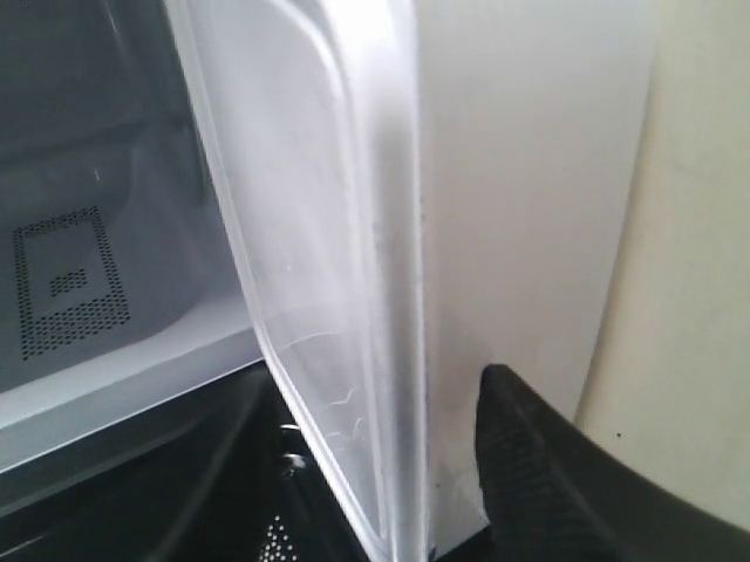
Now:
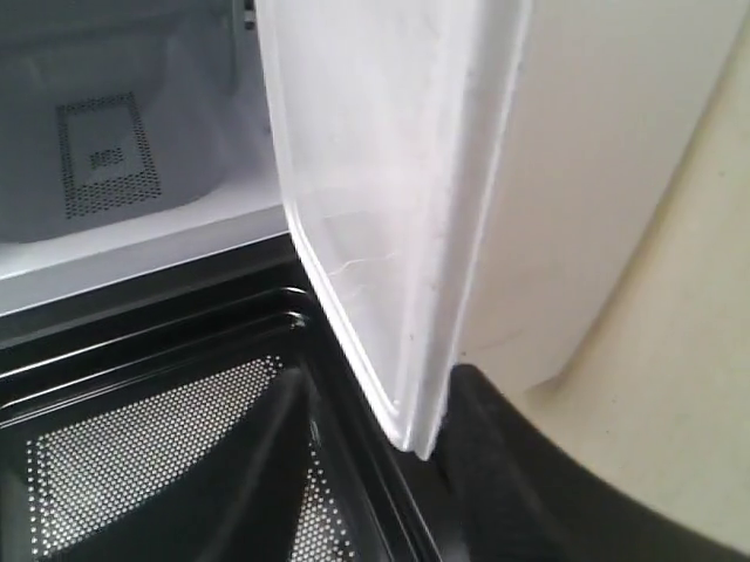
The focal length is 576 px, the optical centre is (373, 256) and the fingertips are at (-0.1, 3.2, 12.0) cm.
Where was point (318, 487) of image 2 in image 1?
out of view
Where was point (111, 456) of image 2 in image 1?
out of view
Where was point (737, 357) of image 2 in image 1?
out of view
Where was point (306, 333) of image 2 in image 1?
[308, 478]
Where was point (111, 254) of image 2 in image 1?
[74, 404]
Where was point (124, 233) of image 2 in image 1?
[91, 375]
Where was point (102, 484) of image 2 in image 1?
out of view
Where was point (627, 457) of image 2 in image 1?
out of view
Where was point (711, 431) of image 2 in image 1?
out of view
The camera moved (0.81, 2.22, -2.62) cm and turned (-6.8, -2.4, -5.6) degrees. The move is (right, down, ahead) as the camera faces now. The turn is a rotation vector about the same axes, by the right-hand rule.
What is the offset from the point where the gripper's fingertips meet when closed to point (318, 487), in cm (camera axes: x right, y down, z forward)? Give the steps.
Same point in image 1: out of view, so can't triangulate
Depth ≈ 23.6 cm
Right of the camera = (x - centre x) × depth / focal length = (318 - 373) × 23.6 / 576 = -2.3 cm
Down from the camera = (y - centre y) × depth / focal length = (487 - 256) × 23.6 / 576 = 9.5 cm
From the fingertips = (right, down, depth) - fingertips = (-2.3, 9.5, 23.6) - (-0.1, 3.2, 12.0) = (-2.2, 6.3, 11.6) cm
Would closing now pinch that exact spot? no
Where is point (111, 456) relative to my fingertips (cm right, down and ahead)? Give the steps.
Same point in image 1: out of view, so can't triangulate
Depth ≈ 24.6 cm
Right of the camera ≈ -11.0 cm
Down from the camera ≈ 8.4 cm
From the fingertips = (right, down, depth) - fingertips = (-11.0, 8.4, 24.6) - (-0.1, 3.2, 12.0) = (-10.9, 5.2, 12.6) cm
Would closing now pinch that exact spot? no
